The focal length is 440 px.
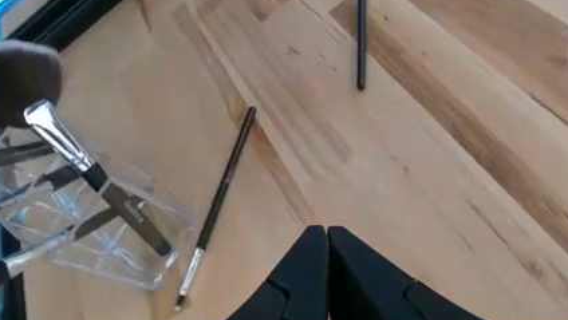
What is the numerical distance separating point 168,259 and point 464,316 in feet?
0.814

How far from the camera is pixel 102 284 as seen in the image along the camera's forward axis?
0.304 m

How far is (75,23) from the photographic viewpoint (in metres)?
0.468

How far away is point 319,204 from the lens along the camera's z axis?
0.256 meters

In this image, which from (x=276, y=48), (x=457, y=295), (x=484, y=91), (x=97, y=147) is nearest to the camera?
(x=457, y=295)

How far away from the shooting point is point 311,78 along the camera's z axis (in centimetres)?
30.1

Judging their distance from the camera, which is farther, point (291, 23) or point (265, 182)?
point (291, 23)

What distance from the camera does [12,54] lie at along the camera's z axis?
0.749 ft

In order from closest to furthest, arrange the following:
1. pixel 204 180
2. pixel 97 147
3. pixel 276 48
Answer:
pixel 204 180 → pixel 276 48 → pixel 97 147

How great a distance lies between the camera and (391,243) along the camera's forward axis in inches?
8.90

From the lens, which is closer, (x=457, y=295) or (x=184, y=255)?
(x=457, y=295)

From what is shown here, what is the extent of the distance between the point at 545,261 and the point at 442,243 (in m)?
0.045

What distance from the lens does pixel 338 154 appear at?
265 millimetres

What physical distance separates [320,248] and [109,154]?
1.032ft

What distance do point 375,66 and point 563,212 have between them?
13.9 cm

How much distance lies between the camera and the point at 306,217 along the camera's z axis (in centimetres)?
25.6

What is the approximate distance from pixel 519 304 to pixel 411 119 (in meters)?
0.113

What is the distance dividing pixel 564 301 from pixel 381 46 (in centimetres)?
18.1

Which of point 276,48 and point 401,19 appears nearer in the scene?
point 401,19

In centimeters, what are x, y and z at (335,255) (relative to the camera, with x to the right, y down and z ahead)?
(1.0, 1.9, 8.7)

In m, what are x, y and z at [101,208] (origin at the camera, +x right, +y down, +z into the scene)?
(-0.111, 0.029, 0.263)

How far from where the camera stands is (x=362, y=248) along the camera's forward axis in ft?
0.294

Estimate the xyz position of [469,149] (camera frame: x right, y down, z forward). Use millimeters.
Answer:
(99, -6, 230)
